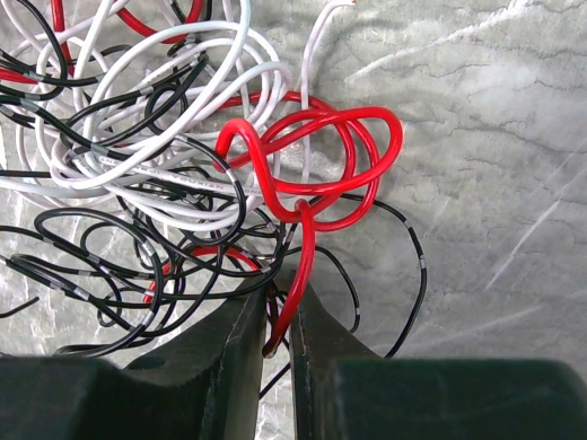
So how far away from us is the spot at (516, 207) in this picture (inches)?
Somewhere near 5in.
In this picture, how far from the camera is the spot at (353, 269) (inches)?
6in from the camera.
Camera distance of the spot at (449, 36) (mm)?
Around 109mm.
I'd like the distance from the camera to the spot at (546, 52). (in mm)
That's 103mm.
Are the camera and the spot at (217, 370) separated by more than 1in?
yes
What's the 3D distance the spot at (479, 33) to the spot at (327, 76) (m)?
0.04m
